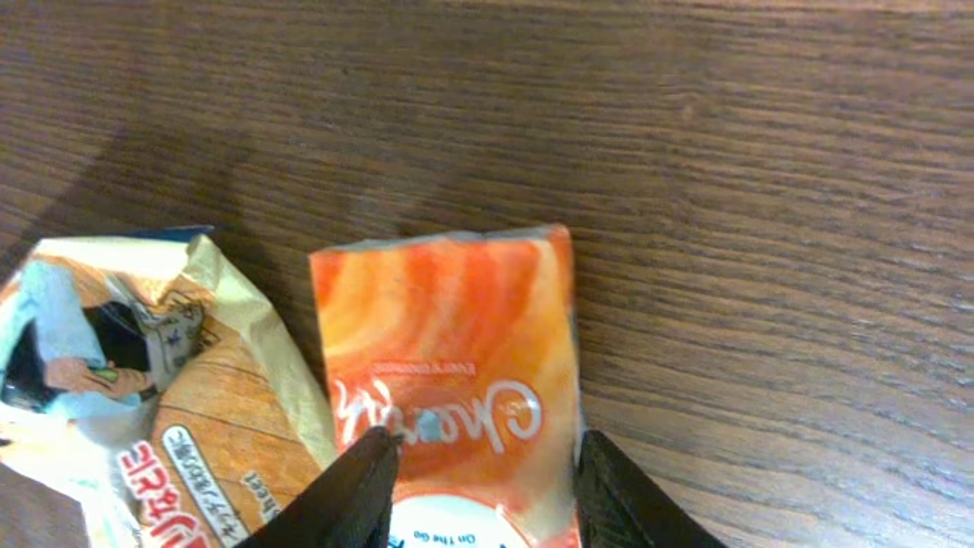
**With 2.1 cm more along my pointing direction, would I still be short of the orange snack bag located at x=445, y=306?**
no

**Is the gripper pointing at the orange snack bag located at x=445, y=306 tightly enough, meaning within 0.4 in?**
no

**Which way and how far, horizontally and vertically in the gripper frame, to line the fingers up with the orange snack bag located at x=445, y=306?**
0.7 cm left / 2.7 cm up

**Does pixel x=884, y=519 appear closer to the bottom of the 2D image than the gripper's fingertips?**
yes

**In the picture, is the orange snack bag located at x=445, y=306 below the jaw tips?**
no

